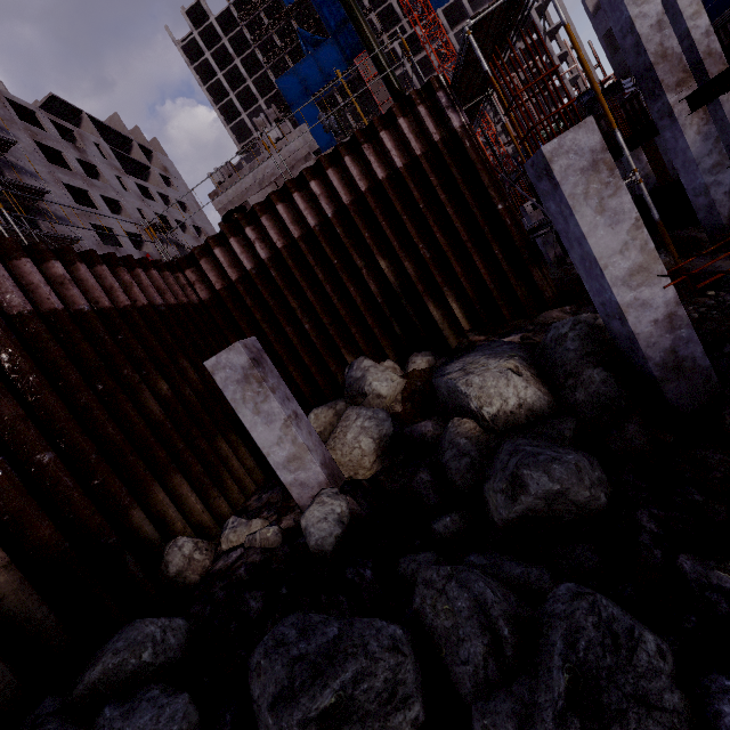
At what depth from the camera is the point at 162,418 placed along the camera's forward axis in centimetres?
643

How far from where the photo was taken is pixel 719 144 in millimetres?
8203

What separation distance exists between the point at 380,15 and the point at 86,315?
276 feet

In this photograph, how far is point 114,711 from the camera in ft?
9.93

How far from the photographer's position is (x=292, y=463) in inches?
207

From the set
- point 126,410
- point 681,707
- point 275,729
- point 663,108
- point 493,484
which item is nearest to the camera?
point 681,707

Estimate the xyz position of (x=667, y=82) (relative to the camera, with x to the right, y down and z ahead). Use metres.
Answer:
(6.70, -6.25, 8.08)

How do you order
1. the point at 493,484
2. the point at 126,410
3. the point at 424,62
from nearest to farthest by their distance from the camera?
1. the point at 493,484
2. the point at 126,410
3. the point at 424,62

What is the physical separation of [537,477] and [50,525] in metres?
5.32

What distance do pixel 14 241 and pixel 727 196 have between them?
14121 mm

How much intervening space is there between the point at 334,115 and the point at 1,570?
3364 centimetres

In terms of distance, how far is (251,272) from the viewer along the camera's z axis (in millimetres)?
9461

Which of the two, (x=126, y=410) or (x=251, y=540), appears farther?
(x=126, y=410)

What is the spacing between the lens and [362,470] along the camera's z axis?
5902 millimetres

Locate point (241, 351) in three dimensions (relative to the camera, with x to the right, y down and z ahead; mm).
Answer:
(-1697, -180, 5004)

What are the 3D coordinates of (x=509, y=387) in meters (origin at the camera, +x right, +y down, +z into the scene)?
(2.12, 0.33, 5.36)

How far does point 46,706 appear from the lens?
3.17 meters

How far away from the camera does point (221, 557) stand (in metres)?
5.29

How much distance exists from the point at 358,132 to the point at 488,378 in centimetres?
675

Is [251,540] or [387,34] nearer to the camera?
[251,540]

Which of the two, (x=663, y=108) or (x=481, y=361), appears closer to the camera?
(x=481, y=361)

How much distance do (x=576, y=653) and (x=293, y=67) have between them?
83.2m

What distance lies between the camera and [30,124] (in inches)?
1261
